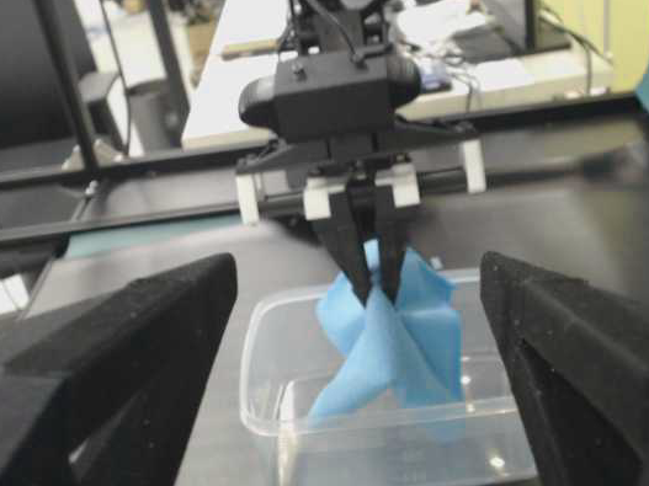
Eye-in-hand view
Question: Can the camera see the towel right now? (yes/no)
Answer: yes

Question: Need depth of point 225,303 from the camera. Round it.
Answer: around 0.15m

